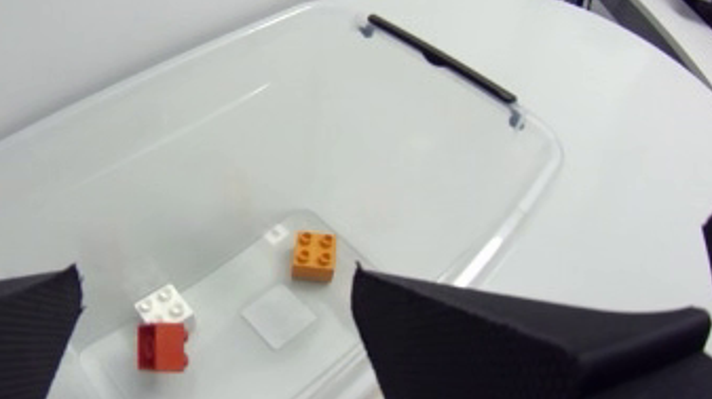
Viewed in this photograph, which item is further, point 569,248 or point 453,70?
point 569,248

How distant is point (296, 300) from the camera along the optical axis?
35.3 centimetres

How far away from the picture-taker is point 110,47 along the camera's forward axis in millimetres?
455

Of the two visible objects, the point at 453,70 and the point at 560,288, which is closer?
the point at 453,70

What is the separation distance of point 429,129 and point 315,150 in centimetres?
11.0

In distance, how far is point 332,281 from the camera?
36.8 centimetres

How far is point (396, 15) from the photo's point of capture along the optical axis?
0.657 meters

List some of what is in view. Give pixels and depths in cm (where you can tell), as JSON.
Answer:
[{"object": "orange brick", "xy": [313, 254], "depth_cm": 35.6}, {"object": "clear plastic container", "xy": [191, 79]}, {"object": "white brick", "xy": [167, 305], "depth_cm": 30.8}, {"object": "red brick", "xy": [165, 347], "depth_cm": 28.0}]

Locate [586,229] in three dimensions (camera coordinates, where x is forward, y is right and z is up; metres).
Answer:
(0.450, 0.239, -0.034)

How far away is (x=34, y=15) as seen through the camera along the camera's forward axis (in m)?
0.359

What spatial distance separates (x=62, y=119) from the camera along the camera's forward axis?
7.67 inches

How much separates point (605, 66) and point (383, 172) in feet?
1.800

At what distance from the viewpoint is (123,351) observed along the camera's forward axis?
0.298 metres

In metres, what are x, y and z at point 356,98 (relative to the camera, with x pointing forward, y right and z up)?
(0.323, 0.001, 0.068)

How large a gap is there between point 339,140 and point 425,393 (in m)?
0.291

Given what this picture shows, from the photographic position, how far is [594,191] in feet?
1.600

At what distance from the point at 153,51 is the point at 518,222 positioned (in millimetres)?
469
